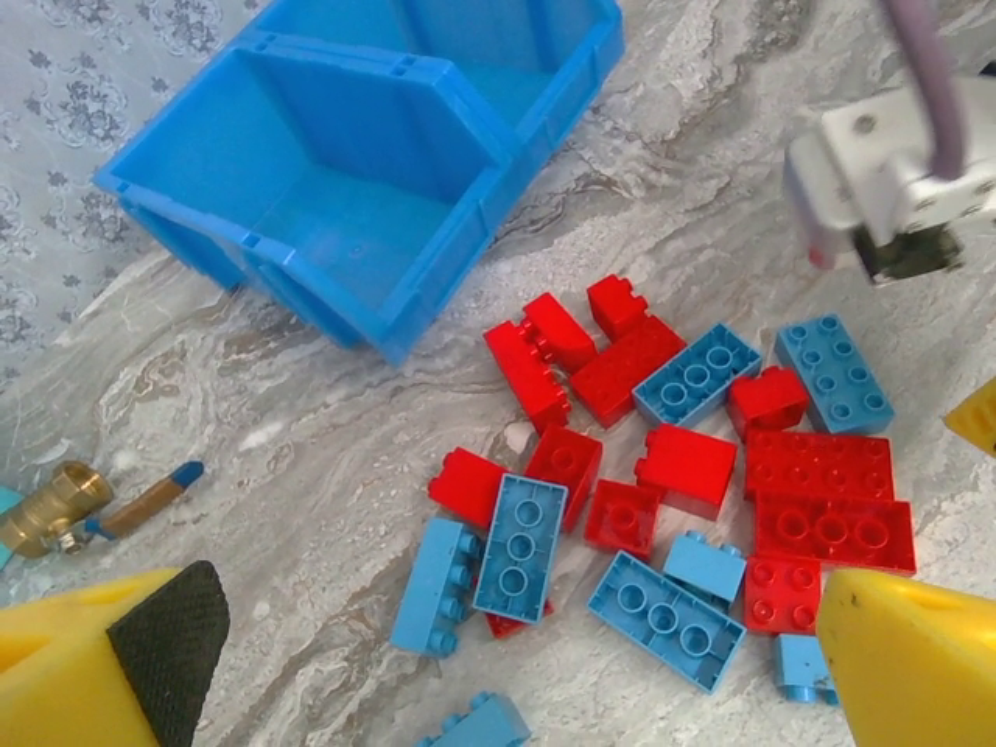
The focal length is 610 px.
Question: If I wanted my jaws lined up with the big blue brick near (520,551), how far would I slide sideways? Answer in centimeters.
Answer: It's 0.4 centimeters to the right.

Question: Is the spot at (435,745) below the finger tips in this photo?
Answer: Yes.

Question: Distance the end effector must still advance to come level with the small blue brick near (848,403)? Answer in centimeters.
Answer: 19.7 centimeters from the fingertips.

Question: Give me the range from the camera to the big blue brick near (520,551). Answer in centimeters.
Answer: I'd say 29.2 centimeters.

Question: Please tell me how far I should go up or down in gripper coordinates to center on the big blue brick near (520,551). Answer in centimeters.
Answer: In the gripper's frame, the vertical correction needed to align with the big blue brick near (520,551) is 13.1 centimeters down.

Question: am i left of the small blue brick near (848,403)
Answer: yes

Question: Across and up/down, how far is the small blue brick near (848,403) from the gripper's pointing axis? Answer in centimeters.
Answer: The gripper should go 16.6 centimeters to the right and 7.0 centimeters down.

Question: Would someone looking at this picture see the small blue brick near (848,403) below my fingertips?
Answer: No.

